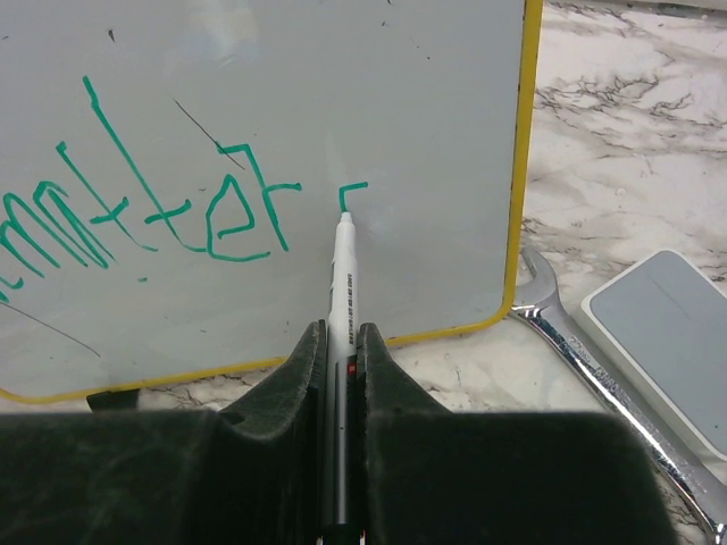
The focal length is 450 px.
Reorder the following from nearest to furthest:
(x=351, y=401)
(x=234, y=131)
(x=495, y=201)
(x=351, y=401) → (x=234, y=131) → (x=495, y=201)

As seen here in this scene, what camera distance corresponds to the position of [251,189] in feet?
0.560

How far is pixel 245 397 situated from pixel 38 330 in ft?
0.623

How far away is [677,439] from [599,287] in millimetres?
87

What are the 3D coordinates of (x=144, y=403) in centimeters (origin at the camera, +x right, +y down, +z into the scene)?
(-13.8, 7.9, 27.3)

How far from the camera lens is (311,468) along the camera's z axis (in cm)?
8.8

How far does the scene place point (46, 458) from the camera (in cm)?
3.2

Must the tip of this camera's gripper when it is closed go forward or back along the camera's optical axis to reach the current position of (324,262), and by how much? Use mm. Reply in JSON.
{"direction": "forward", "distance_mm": 52}

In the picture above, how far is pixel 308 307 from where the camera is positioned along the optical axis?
222 millimetres

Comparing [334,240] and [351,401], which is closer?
[351,401]

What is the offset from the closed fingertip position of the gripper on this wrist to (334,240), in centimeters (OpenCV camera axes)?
(-0.8, -3.5, 4.3)

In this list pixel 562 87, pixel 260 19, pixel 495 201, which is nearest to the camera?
pixel 260 19

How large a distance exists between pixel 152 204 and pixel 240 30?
3.02 inches

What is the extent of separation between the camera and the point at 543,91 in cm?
34.1

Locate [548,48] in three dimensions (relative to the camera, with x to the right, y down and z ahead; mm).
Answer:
(147, -185, 359)

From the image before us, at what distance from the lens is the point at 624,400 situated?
242mm

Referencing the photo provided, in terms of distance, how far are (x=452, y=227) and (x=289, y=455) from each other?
14.3 cm

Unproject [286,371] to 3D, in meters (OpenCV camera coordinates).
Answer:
(-0.018, 0.022, 0.102)

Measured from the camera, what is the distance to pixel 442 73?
0.144 m

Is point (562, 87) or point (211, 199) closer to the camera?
point (211, 199)

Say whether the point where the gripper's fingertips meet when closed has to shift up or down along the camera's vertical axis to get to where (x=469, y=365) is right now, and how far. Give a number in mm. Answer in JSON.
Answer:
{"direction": "down", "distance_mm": 33}

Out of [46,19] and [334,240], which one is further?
[334,240]

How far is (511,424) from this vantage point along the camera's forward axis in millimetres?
34

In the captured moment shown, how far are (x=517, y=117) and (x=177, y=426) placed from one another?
0.505 feet

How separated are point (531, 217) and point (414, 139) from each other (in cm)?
16.7

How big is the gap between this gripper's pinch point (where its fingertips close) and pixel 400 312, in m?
0.084

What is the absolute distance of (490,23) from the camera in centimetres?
13.4
